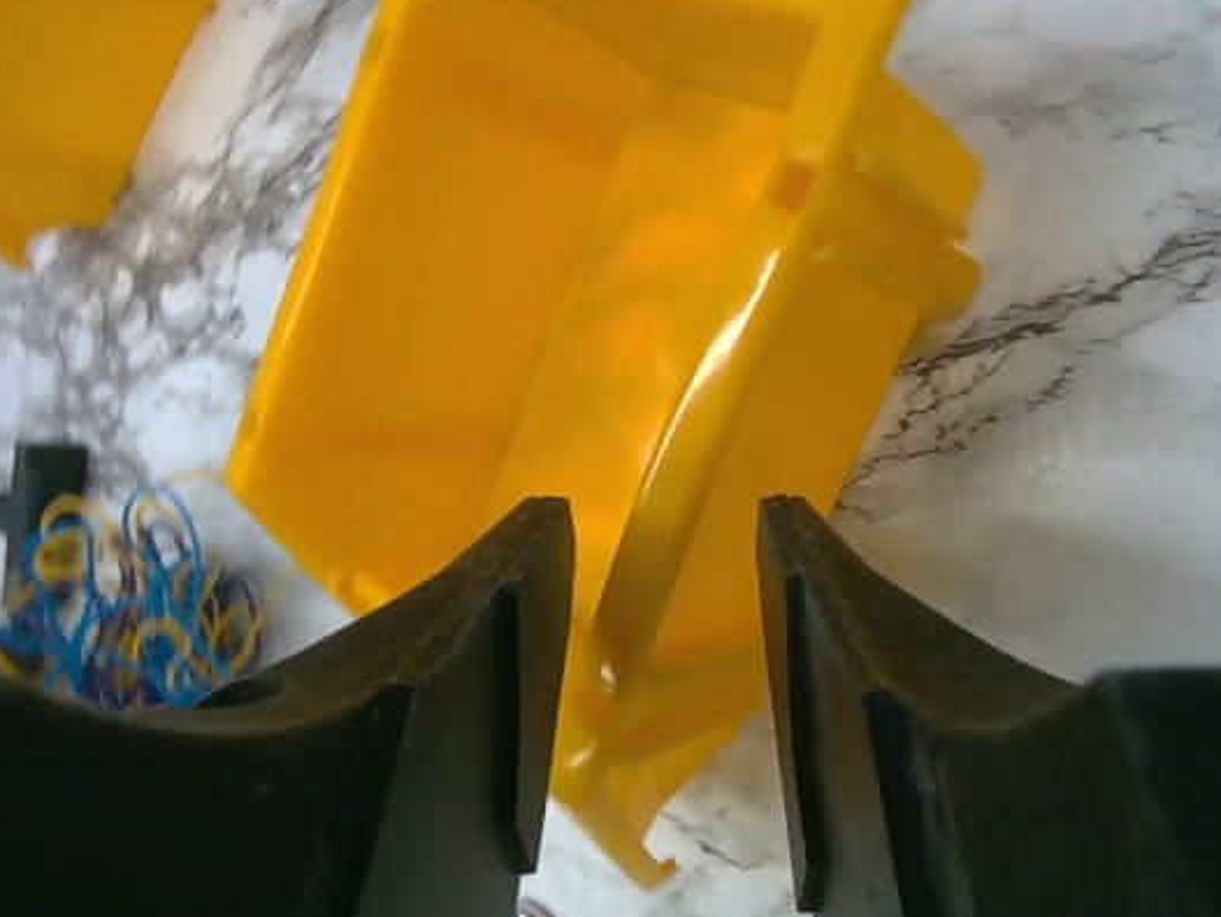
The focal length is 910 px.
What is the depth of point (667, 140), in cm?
24.4
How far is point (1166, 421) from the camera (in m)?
0.17
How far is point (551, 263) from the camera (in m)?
0.25
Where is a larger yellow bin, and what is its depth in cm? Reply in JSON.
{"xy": [634, 233], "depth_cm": 24.8}
